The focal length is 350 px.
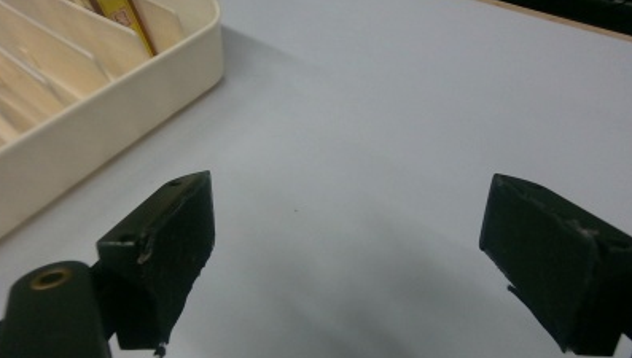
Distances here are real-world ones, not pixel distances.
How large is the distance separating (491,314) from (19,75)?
1.125 feet

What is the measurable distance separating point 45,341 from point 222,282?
129 millimetres

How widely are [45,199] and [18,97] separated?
10.8 centimetres

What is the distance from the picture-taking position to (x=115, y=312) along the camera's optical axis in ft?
0.224

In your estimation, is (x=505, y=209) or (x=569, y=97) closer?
(x=505, y=209)

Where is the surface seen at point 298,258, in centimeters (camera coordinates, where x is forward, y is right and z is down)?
(18.2, -0.9, 4.2)

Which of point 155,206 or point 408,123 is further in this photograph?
point 408,123

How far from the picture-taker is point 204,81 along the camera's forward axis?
23.5 cm

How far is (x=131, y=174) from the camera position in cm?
21.0

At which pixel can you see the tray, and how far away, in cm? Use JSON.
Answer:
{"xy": [78, 121], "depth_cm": 17.0}

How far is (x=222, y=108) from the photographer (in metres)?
0.247

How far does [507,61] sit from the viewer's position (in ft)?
0.947

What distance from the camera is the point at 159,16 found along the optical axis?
225mm

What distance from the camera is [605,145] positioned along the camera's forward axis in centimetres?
23.7

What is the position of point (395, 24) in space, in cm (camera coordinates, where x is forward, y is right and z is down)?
(31.9, 7.4, -14.3)

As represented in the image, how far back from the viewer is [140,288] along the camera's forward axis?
6.6cm

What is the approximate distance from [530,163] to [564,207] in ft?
0.571

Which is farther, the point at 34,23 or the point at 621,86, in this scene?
the point at 621,86
